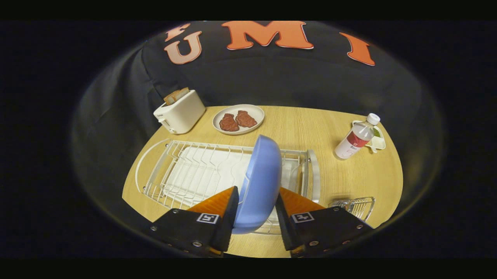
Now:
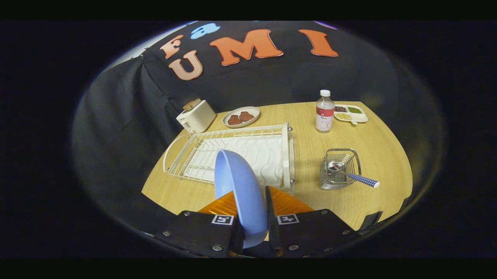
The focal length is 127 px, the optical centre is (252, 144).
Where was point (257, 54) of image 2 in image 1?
[278, 42]
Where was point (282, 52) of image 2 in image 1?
[312, 46]
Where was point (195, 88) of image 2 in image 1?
[187, 73]
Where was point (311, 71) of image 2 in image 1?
[338, 75]
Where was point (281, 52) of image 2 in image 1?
[311, 45]
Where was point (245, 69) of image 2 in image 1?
[257, 57]
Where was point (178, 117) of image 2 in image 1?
[155, 113]
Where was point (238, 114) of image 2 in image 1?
[234, 114]
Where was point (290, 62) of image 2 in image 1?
[318, 59]
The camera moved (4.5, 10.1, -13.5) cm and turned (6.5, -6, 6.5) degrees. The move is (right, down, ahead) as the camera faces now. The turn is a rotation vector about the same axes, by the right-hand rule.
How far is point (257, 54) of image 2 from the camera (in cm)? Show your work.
In image 1: (278, 42)
Lens distortion: too large to triangulate
Estimated depth: about 45.4 cm
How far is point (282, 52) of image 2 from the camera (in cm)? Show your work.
In image 1: (312, 46)
Lens distortion: too large to triangulate
Estimated depth: about 42.0 cm
